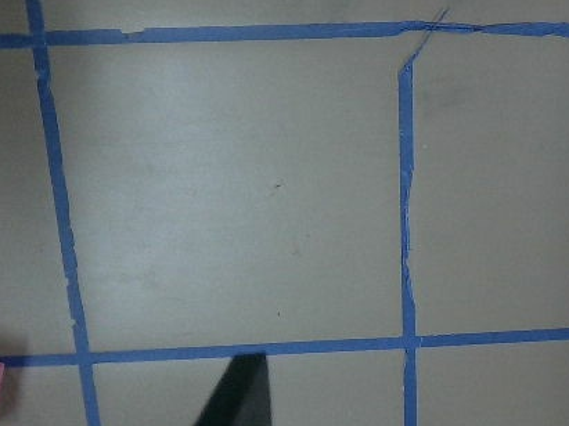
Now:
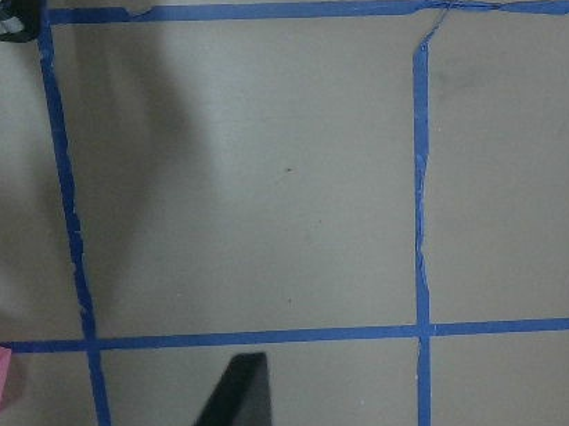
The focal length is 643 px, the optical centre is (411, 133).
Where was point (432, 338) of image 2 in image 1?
[418, 349]
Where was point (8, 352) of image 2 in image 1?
[1, 366]
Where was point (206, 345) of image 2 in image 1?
[197, 358]
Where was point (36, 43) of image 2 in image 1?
[33, 64]
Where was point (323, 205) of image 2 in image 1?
[311, 220]
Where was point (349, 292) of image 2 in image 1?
[337, 305]
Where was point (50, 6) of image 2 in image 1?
[47, 28]
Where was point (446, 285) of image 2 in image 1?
[431, 298]
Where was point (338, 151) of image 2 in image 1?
[326, 167]
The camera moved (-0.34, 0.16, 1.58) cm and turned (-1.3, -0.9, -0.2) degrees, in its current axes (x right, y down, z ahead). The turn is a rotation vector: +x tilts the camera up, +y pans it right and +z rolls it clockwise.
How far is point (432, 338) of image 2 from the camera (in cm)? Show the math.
Same point in image 1: (418, 349)
Lens distortion: small
Corrected for the turn = (418, 349) rotated by (1.3, 0.9, 0.2) degrees = (427, 333)
Parallax in x = 427 - 432 = -5 px, too small to triangulate
Estimated depth ≈ 48.3 cm
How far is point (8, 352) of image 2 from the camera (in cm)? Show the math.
Same point in image 1: (1, 366)
Lens distortion: small
Corrected for the turn = (1, 366) rotated by (1.3, 0.9, 0.2) degrees = (17, 346)
Parallax in x = 17 - 8 = 9 px, too small to triangulate
Estimated depth ≈ 46.5 cm
